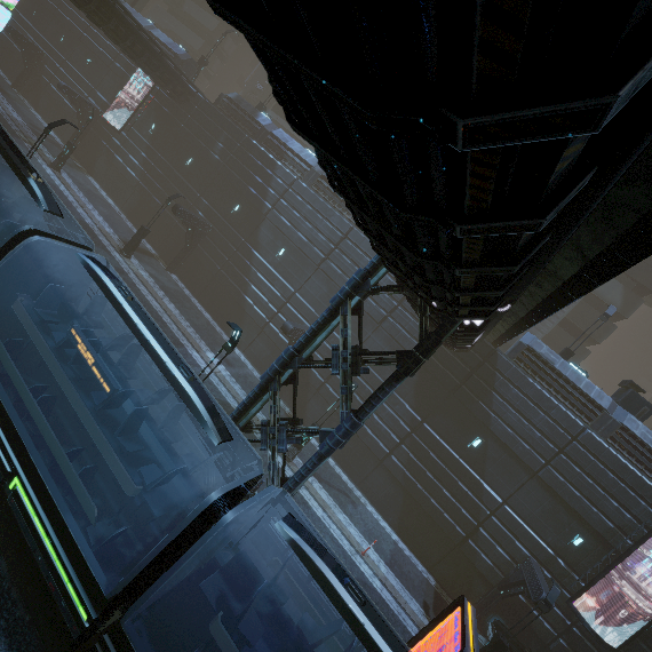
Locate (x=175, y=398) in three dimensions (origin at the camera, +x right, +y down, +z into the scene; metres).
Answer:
(-5.28, 2.56, 13.06)

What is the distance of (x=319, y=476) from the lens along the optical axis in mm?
20552

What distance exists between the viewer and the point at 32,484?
769 centimetres

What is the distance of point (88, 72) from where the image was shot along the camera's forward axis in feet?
119

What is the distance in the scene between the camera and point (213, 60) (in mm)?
49511

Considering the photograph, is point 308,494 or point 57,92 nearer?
point 308,494

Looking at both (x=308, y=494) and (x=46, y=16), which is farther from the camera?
(x=46, y=16)

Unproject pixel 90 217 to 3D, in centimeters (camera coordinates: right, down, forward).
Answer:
(-1655, -764, 2632)

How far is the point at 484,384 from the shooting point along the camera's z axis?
20914 millimetres

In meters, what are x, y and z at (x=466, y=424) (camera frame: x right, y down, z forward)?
(8.21, 5.78, 21.16)

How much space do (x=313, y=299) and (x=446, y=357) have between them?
9.59 m

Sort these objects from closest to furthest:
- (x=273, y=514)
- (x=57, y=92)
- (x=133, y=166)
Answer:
1. (x=273, y=514)
2. (x=133, y=166)
3. (x=57, y=92)

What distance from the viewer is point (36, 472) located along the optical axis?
25.2 feet

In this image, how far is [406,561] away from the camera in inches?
789

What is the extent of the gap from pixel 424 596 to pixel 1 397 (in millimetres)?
20084

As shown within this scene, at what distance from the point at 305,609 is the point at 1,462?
723 centimetres

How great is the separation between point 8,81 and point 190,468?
5203 centimetres

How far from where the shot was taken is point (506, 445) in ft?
66.2

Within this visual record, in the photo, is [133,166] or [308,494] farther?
[133,166]

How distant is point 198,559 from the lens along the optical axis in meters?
7.37

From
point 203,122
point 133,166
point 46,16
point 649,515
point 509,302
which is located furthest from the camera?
point 46,16

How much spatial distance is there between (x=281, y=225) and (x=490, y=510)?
2246 centimetres

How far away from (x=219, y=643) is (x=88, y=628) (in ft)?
9.20
